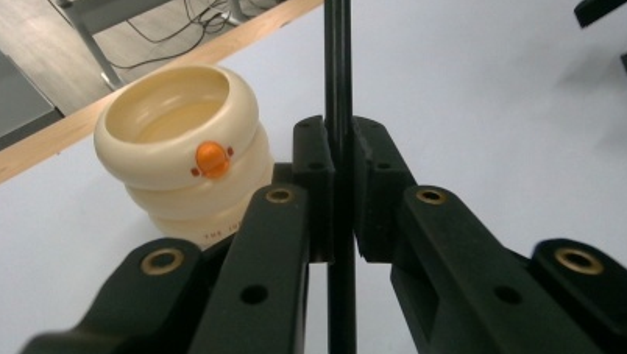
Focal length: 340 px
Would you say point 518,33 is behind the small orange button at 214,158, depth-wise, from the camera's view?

Yes.

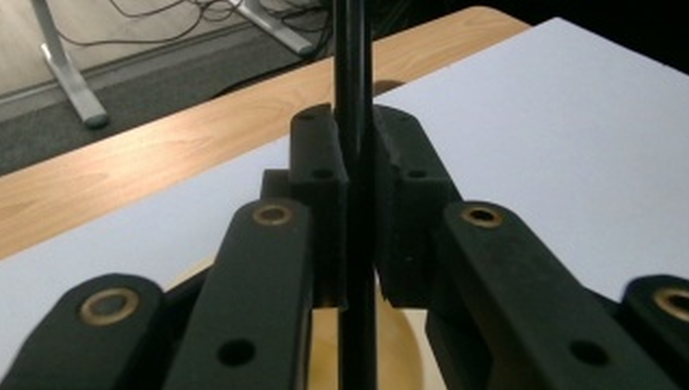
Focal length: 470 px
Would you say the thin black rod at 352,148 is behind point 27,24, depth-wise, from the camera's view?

No.

